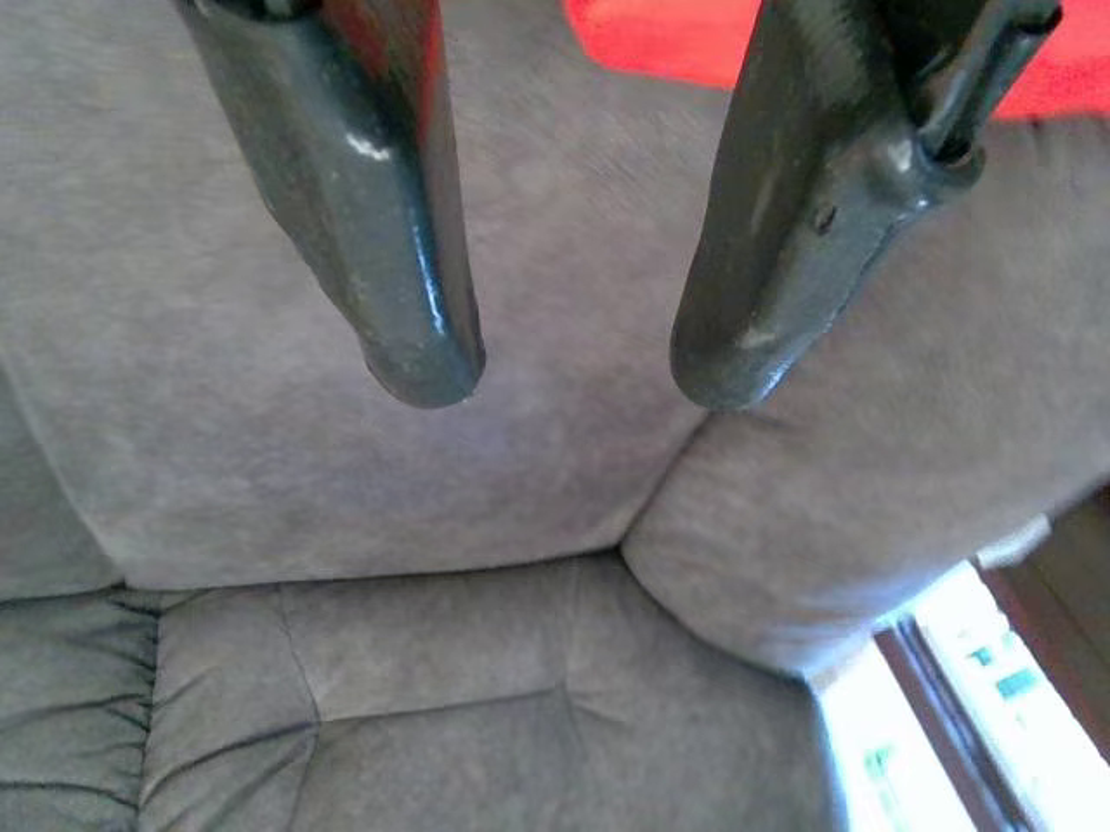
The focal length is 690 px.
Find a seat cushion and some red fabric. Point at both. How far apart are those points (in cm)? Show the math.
Seat cushion: pixel (533, 697), depth ≈ 64.0 cm
Red fabric: pixel (665, 39), depth ≈ 24.0 cm
Gap in the image plane ≈ 40.4 cm
Depth gap = 64.0 - 24.0 = 40.0 cm
Total distance = √(gap in the image plane² + depth gap²) = √(40.4² + 40.0²) = 56.9 cm
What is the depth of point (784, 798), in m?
0.66
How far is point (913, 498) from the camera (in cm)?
47.7
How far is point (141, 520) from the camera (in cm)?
51.1
